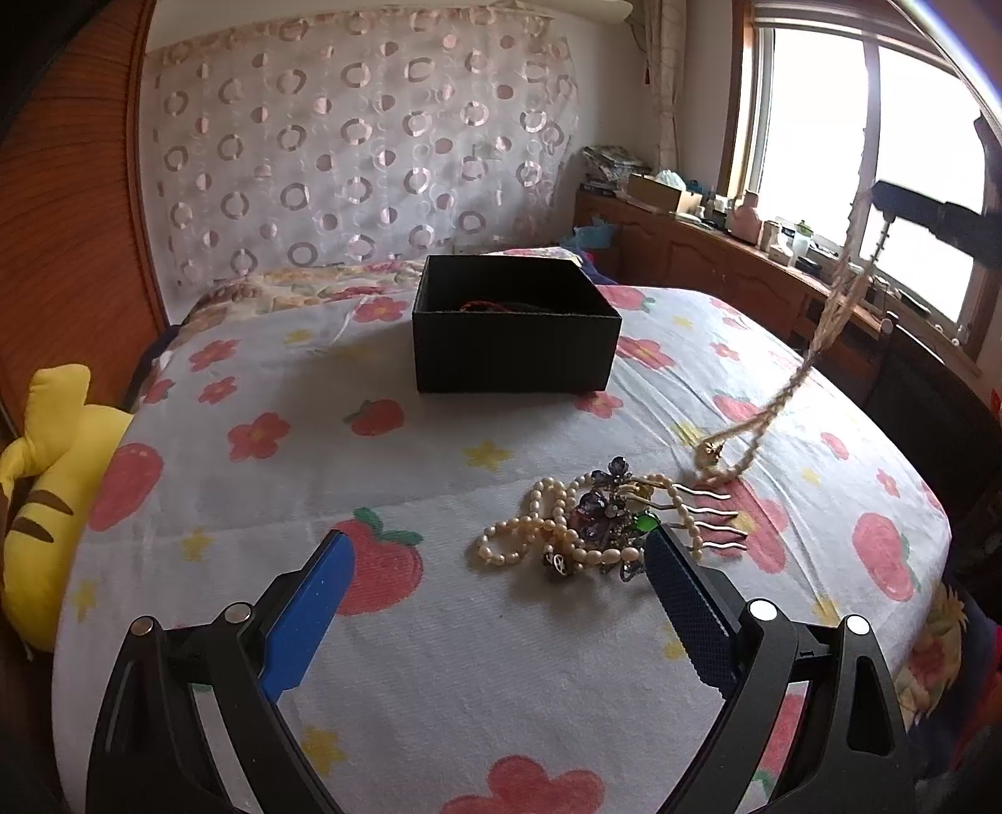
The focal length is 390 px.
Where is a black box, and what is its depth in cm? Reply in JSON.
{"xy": [475, 351], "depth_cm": 22.8}
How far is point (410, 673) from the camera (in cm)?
11.7
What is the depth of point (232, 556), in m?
0.141
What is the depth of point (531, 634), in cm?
13.4
